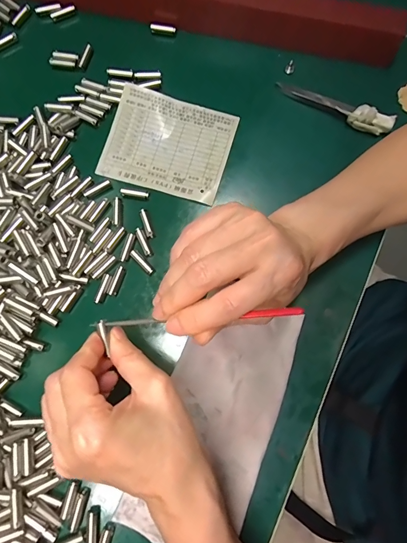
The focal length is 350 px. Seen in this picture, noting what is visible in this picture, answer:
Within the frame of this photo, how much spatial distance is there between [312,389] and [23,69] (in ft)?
1.26

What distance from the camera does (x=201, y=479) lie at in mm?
205

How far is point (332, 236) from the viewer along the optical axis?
0.25 meters

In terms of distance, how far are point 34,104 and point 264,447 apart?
35.2 cm

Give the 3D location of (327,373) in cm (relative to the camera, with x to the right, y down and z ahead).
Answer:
(9.6, 7.9, 27.5)

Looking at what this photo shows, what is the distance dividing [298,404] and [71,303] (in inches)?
7.74

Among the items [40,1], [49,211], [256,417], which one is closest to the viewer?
[256,417]

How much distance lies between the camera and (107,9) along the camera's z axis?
34.7 cm

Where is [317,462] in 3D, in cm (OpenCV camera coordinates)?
(14.1, 23.5, 43.7)

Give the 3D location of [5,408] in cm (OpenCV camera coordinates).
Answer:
(-15.2, 10.5, 27.2)

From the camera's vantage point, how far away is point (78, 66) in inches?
13.04

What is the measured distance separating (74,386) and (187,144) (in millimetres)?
226

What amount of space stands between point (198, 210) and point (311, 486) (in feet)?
1.21

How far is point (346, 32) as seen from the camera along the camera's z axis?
0.30m

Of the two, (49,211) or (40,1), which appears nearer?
(49,211)

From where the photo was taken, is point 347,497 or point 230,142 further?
point 347,497

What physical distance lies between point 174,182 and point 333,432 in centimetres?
32.6

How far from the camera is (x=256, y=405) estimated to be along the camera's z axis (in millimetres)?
270

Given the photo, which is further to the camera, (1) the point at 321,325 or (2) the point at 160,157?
(2) the point at 160,157

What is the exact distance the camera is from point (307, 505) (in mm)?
418

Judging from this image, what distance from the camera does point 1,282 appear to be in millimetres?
283

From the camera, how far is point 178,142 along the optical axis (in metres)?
0.32

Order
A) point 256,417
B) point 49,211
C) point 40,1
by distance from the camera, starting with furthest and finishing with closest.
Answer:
point 40,1
point 49,211
point 256,417
